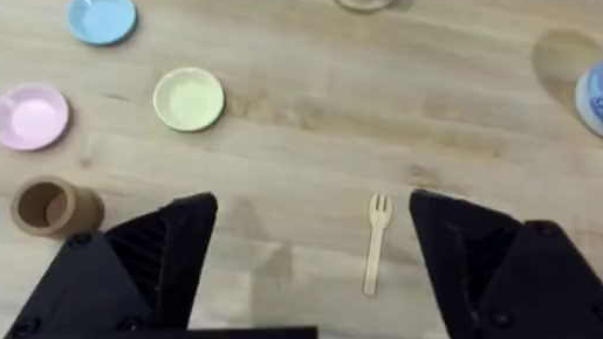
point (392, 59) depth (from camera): 0.545 m.
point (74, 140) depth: 0.482 m.
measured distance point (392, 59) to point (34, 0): 0.447 m.
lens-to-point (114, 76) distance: 0.507 m.
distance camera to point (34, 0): 0.527 m.
